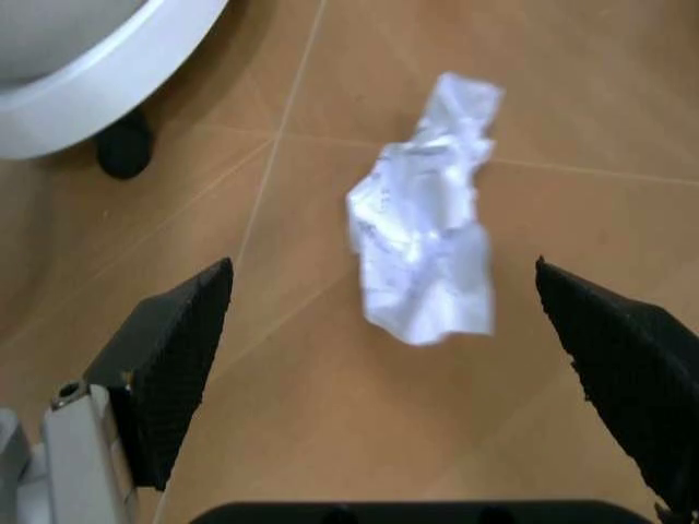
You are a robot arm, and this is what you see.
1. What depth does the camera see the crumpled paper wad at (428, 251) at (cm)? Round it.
26 cm
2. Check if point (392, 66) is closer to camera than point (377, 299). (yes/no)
no
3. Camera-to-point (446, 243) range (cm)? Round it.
25 cm
